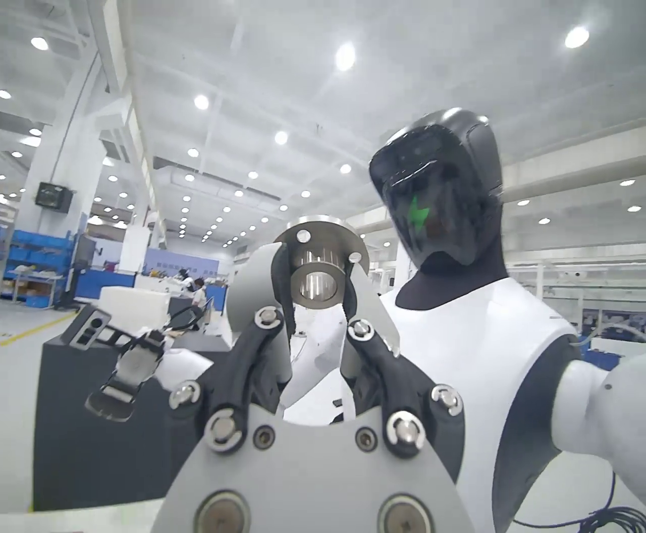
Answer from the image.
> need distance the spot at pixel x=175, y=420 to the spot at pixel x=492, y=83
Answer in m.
5.03 m
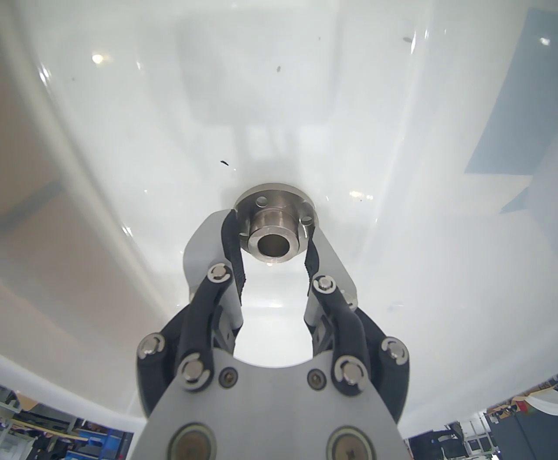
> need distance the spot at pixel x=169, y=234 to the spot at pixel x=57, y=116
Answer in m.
0.09 m
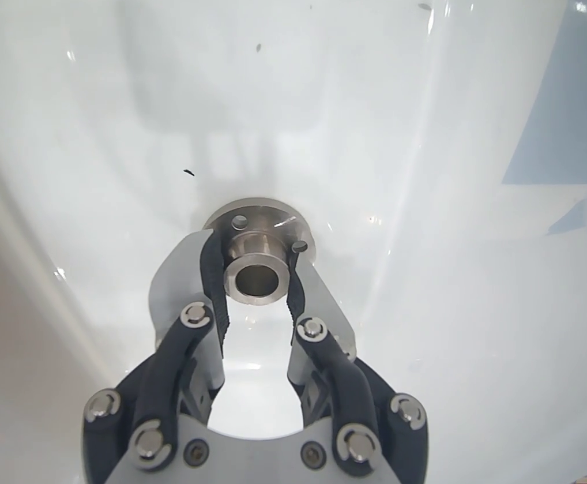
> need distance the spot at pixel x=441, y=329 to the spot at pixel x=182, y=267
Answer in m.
0.17 m
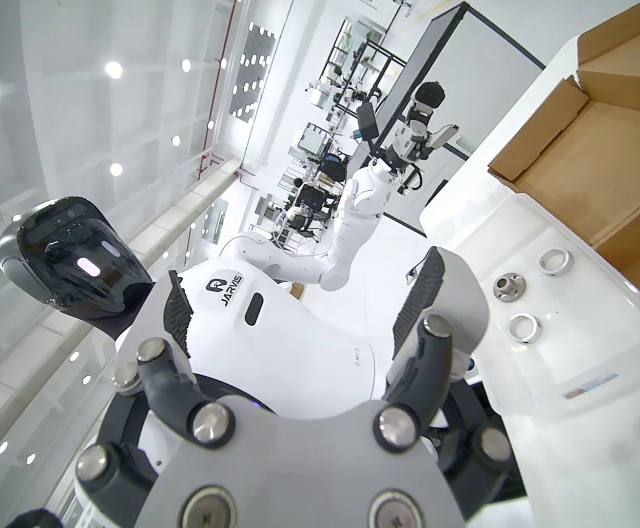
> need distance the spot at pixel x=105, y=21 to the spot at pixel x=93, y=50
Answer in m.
0.41 m
